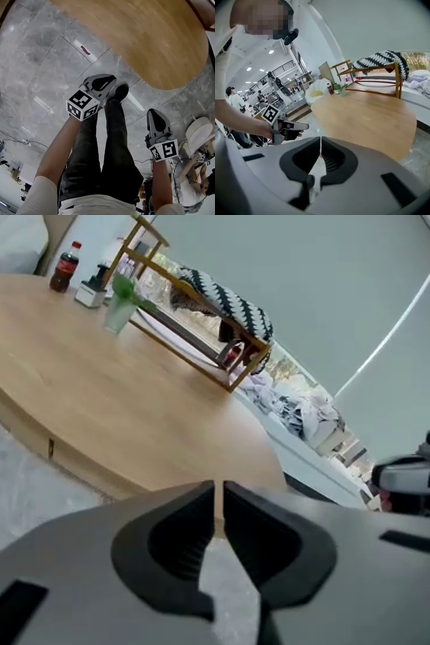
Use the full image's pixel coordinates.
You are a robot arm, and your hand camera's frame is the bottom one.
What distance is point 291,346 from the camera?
0.985 m

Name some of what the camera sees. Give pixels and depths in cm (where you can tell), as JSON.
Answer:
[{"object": "striped cloth", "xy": [227, 308], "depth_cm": 47.6}, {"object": "dark bottle", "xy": [64, 267]}, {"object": "wooden rack", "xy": [187, 319], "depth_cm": 113.9}]

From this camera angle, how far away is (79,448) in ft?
0.632

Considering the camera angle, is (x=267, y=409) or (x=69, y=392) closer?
(x=69, y=392)

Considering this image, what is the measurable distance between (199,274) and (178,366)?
0.329 meters

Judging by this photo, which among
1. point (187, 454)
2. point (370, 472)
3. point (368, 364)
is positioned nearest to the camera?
point (187, 454)

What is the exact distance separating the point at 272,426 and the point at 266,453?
0.618 meters

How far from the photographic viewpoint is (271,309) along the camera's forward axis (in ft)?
2.846

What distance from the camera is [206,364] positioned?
833 mm

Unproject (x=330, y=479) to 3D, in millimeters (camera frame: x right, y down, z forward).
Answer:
(988, 465, 1392)

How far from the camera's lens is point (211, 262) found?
0.735 metres

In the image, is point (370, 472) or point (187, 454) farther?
point (370, 472)

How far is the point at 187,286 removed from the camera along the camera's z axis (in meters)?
0.463

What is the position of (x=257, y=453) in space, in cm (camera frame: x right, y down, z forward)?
(11.6, 6.7, 48.9)

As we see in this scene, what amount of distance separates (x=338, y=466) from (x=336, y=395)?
713 millimetres

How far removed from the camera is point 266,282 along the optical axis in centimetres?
77.9

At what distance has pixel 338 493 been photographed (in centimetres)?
151.0

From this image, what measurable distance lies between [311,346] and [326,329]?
15.3cm
